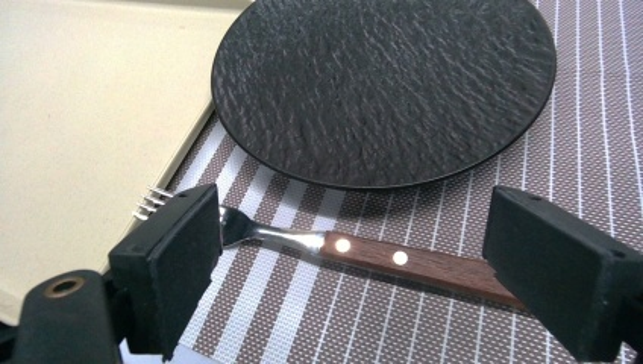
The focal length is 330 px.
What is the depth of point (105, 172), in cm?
22.0
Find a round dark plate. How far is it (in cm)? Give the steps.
Pixel: (379, 84)
Opposite edges: (213, 94), (549, 94)
Size in pixels = 549 - 213 = 336 px
Physical size ≈ 19.4 cm
Depth = focal length × physical size / size in pixels = 330 × 19.4 / 336 = 19.1 cm
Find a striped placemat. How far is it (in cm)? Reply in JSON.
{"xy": [592, 152], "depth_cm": 18.1}
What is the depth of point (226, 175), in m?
0.206
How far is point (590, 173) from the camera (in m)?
0.176
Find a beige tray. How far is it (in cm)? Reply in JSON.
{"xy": [84, 114], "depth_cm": 25.1}
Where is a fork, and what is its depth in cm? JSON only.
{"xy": [364, 252], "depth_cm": 15.7}
